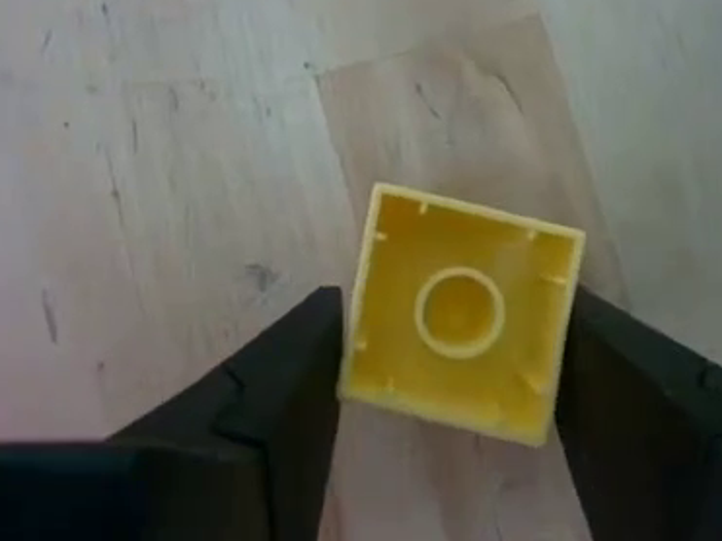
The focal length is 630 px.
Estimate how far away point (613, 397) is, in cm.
7.6
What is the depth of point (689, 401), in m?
0.064
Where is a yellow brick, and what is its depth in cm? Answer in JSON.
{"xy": [466, 277], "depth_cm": 9.3}
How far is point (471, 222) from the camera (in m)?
0.094
